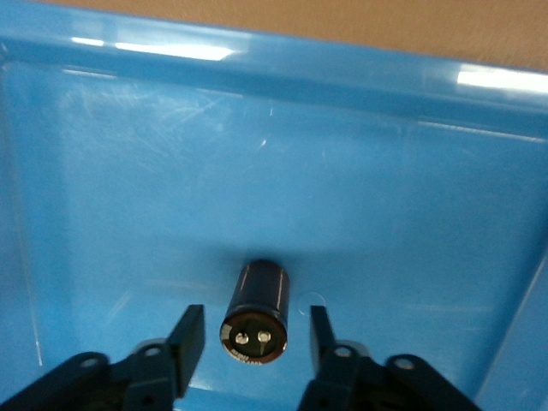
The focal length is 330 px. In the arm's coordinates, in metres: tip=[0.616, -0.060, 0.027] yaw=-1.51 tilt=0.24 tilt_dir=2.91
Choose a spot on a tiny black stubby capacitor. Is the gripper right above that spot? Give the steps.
Tiny black stubby capacitor: at (255, 312)
Going straight down, the gripper lands at: (255, 334)
Offset right in the image ~ 0.004 m
Offset up in the image ~ 0.027 m
Image right, in the arm's axes = (cos(yaw), sin(yaw)) = (cos(-1.51), sin(-1.51)) = (0.061, -0.998)
Image up, in the arm's axes = (-sin(yaw), cos(yaw)) = (0.998, 0.061)
Move = offset right * image right + offset up * image up = 0.004 * (0.061, -0.998) + 0.027 * (0.998, 0.061) = (0.027, -0.002) m
Target = tip + move = (0.616, -0.060) + (0.027, -0.002) = (0.643, -0.062) m
Length of the move = sqrt(0.027**2 + (-0.002)**2) = 0.027 m
Lined up (within 0.02 m)? 0.027 >= 0.02, so no
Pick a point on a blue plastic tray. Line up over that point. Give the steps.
Blue plastic tray: at (360, 111)
Going straight down, the gripper lands at: (255, 334)
Offset right in the image ~ 0.050 m
Offset up in the image ~ 0.105 m
Image right, in the arm's axes = (cos(yaw), sin(yaw)) = (cos(-1.51), sin(-1.51)) = (0.061, -0.998)
Image up, in the arm's axes = (-sin(yaw), cos(yaw)) = (0.998, 0.061)
Move = offset right * image right + offset up * image up = 0.050 * (0.061, -0.998) + 0.105 * (0.998, 0.061) = (0.108, -0.043) m
Target = tip + move = (0.616, -0.060) + (0.108, -0.043) = (0.724, -0.103) m
Length of the move = sqrt(0.108**2 + (-0.043)**2) = 0.116 m
Lined up already (within 0.02 m)? 0.116 >= 0.02, so no
